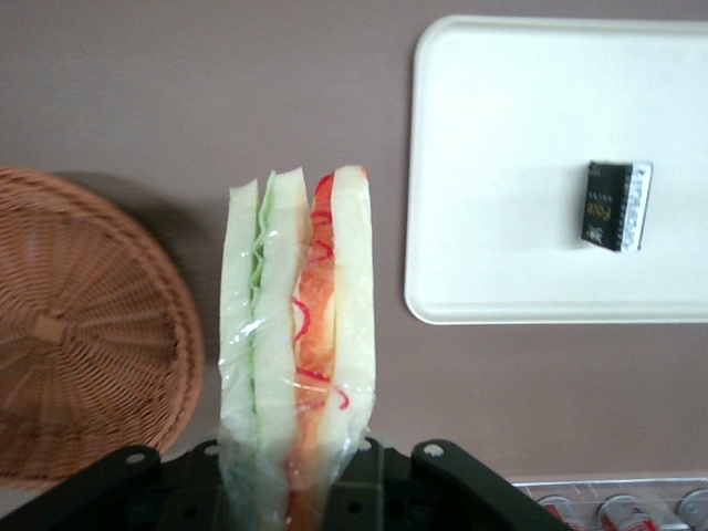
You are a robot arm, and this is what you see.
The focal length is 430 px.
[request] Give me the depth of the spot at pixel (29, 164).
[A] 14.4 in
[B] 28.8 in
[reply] A
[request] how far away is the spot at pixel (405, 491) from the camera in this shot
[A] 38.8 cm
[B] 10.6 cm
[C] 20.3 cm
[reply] B
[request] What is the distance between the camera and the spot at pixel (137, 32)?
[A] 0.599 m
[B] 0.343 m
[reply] B
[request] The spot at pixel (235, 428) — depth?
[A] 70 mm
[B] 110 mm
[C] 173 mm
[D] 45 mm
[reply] B
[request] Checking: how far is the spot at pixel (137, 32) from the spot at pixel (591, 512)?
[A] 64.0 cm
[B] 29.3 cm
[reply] A
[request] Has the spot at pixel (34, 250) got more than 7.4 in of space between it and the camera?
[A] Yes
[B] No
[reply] A
